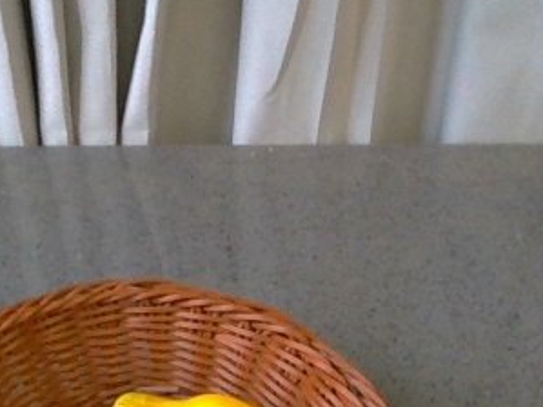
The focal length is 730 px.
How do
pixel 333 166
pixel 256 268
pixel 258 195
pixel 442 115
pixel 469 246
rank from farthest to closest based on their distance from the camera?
pixel 442 115 → pixel 333 166 → pixel 258 195 → pixel 469 246 → pixel 256 268

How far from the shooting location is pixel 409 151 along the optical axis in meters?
0.654

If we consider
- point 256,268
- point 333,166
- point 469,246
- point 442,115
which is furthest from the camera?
point 442,115

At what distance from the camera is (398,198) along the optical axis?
0.585 meters

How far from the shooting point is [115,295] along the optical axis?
36.9cm

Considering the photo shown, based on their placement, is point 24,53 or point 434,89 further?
point 434,89

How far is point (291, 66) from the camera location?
1.972ft

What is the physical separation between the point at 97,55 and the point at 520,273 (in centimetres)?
36.7

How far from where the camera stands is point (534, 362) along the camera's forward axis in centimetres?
44.0

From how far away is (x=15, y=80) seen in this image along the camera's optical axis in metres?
0.600

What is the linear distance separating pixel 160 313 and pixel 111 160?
0.899 ft

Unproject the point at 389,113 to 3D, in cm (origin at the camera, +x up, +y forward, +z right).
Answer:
(8.0, 66.1, 10.4)

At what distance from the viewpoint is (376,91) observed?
24.84 inches

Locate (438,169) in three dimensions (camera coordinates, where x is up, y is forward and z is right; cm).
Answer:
(2.8, 62.8, 13.9)

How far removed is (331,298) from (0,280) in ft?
0.732

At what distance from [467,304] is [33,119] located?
1.302ft

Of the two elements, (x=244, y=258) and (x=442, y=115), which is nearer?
(x=244, y=258)

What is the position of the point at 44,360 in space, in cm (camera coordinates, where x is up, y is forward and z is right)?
(-8.1, 36.2, -11.7)

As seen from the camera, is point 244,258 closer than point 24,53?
Yes

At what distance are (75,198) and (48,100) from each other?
10.5 cm

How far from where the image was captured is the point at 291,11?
0.565m

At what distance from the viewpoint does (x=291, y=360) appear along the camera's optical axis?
35.1cm

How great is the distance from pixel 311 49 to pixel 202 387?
0.316m
